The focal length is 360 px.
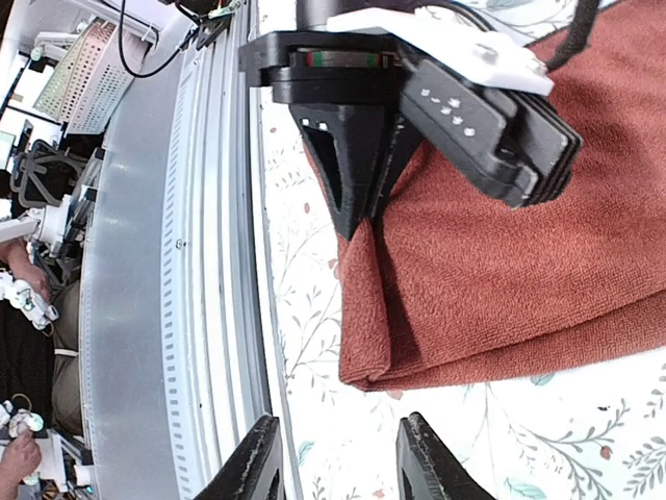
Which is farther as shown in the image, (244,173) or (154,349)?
(154,349)

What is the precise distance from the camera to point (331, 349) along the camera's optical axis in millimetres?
200

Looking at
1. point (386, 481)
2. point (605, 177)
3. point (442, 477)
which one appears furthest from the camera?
point (386, 481)

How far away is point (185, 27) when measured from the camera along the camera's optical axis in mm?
531

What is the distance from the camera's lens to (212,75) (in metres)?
0.383

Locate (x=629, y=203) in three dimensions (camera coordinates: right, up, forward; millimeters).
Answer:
(118, 18, 107)

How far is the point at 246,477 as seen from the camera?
6.3 centimetres

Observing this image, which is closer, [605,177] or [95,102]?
[605,177]

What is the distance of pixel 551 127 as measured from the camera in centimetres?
6.9

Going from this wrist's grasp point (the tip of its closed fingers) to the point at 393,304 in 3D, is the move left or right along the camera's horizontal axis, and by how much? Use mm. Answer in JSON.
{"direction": "right", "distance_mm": 27}

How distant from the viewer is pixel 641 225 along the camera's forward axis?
104 millimetres

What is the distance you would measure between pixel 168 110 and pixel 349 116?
1.436ft

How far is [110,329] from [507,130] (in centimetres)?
54.2

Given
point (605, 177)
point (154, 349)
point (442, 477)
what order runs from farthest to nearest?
point (154, 349) > point (605, 177) > point (442, 477)

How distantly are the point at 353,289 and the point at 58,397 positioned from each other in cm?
91.5

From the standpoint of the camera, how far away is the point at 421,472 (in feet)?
0.227

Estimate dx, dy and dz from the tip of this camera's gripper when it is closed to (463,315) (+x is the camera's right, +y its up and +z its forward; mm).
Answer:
(54, 24, 50)

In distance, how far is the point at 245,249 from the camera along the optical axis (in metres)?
0.280

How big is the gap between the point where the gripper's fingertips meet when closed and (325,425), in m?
0.111

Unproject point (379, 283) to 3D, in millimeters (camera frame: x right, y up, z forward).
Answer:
(21, -17, 165)

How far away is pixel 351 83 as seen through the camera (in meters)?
0.123

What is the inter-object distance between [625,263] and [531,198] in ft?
0.230

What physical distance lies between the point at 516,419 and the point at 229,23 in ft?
1.694

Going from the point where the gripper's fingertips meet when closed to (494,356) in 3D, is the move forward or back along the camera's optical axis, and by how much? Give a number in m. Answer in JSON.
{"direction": "forward", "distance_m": 0.044}

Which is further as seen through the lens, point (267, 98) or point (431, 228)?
point (267, 98)

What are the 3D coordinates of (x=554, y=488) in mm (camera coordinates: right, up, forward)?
(96, -106, 110)
